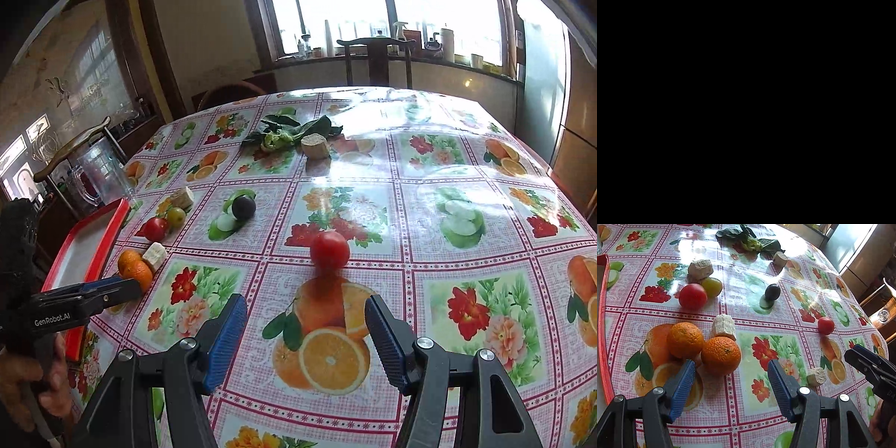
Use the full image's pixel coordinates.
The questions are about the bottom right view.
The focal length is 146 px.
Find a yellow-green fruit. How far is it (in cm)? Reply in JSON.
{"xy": [711, 286], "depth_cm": 17.8}
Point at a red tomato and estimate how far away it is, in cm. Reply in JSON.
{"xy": [692, 295], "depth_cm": 15.2}
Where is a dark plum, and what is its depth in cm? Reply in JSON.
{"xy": [772, 292], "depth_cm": 21.4}
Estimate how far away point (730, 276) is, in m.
0.230
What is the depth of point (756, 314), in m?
0.199
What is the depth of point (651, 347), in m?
0.129
